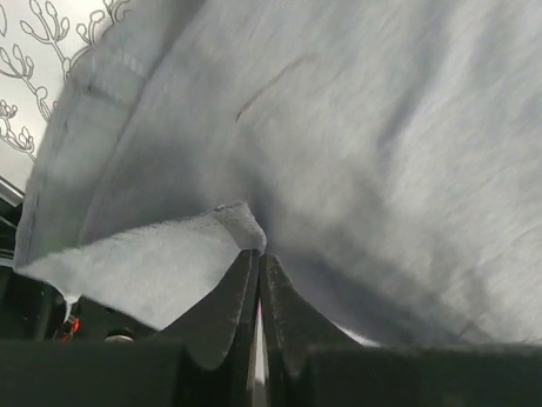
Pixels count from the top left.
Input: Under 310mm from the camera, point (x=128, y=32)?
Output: Yes.
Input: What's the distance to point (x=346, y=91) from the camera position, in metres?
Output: Approximately 0.176m.
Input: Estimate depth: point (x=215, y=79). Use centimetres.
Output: Approximately 17.1cm.
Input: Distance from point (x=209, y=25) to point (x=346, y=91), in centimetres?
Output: Approximately 5.6cm.
